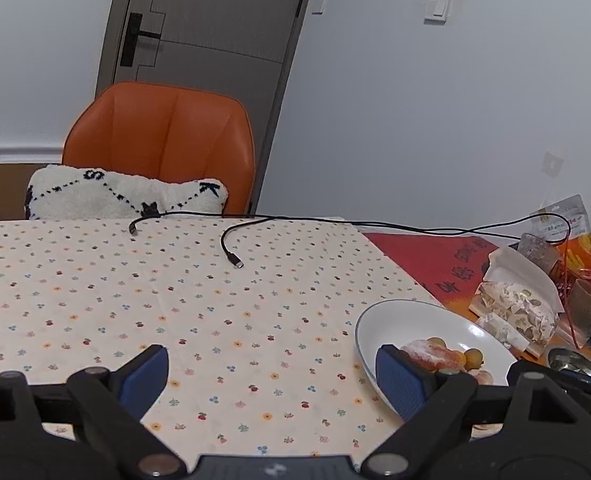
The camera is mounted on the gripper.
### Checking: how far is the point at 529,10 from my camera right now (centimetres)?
~79.5 cm

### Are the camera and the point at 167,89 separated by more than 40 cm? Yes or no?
Yes

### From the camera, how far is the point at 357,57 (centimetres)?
~141.0 cm

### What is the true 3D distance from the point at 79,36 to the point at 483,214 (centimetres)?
~162.4 cm

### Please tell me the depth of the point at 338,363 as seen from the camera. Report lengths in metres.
~0.376 m

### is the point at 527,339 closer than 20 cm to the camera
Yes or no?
No

